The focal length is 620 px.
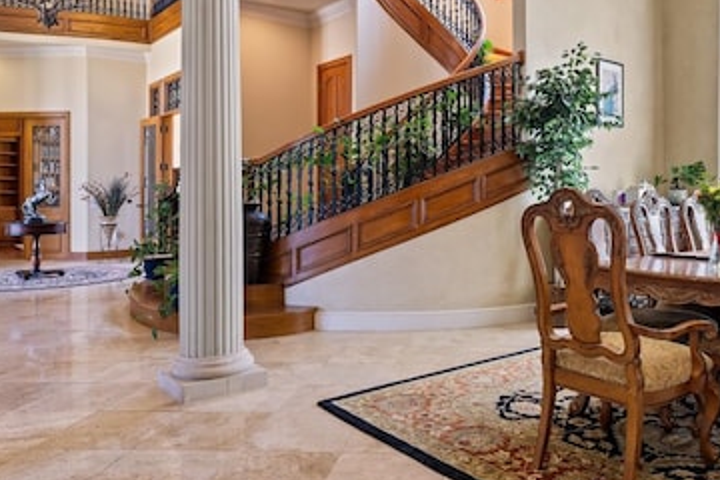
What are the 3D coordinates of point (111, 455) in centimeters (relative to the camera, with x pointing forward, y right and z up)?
(290, -101, -89)

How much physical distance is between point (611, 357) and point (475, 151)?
342 cm

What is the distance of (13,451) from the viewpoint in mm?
3034

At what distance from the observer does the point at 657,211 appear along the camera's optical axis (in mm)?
3653

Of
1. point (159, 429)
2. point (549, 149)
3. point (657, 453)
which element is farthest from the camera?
point (549, 149)

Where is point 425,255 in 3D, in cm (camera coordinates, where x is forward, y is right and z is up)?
(511, 56, -12)

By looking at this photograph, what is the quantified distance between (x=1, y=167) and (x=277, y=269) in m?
8.48

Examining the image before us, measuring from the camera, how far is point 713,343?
2452 millimetres

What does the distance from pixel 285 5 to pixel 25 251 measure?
6.94 metres

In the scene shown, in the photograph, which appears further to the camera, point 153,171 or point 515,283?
point 153,171

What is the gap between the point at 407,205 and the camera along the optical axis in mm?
5101

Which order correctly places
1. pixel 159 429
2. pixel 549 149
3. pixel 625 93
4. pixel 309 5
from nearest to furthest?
pixel 159 429 → pixel 549 149 → pixel 625 93 → pixel 309 5

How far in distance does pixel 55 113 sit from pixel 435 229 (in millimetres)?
8785

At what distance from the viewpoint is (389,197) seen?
5120 mm

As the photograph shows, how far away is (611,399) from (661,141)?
4999 mm

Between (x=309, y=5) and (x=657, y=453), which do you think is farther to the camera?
(x=309, y=5)

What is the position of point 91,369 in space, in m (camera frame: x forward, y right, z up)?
(4.35, -1.65, -0.80)

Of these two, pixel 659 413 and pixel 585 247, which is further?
pixel 659 413

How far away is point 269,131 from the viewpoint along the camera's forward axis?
8497 millimetres

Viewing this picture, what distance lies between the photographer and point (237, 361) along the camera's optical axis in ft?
12.1

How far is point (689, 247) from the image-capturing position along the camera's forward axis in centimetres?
376

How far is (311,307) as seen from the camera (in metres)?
5.27

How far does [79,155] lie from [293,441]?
9824mm
